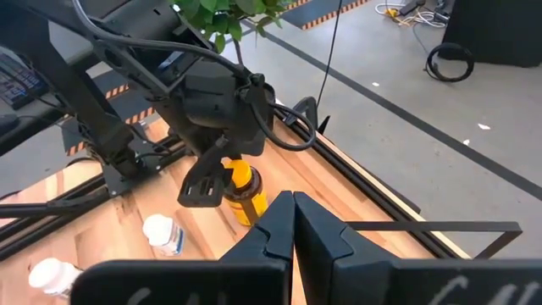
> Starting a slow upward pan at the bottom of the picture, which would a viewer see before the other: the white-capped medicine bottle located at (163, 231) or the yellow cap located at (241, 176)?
the white-capped medicine bottle
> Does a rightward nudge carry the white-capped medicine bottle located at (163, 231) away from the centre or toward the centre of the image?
toward the centre
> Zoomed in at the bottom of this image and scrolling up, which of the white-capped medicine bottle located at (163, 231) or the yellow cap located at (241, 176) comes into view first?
the white-capped medicine bottle
